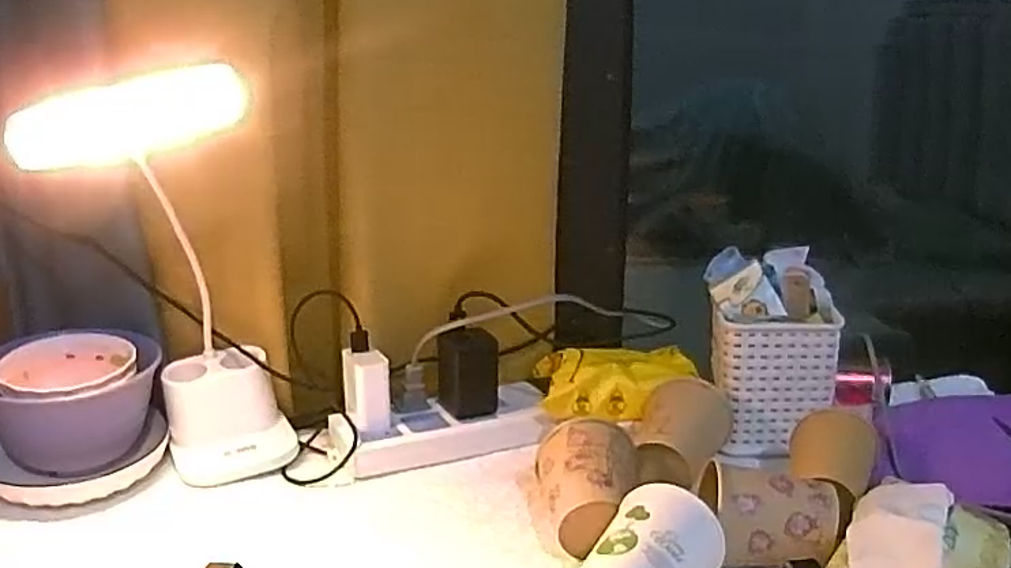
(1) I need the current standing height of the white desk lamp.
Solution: Roughly 0.300 meters.
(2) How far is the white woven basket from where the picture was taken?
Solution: Roughly 0.644 meters.
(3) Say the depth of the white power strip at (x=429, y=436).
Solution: Roughly 0.659 meters.
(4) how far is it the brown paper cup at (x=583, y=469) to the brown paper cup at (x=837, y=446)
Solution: Roughly 0.181 meters.
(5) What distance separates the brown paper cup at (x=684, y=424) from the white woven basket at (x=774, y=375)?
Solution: Roughly 0.095 meters.
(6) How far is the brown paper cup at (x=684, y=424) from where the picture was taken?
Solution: Roughly 0.609 meters.
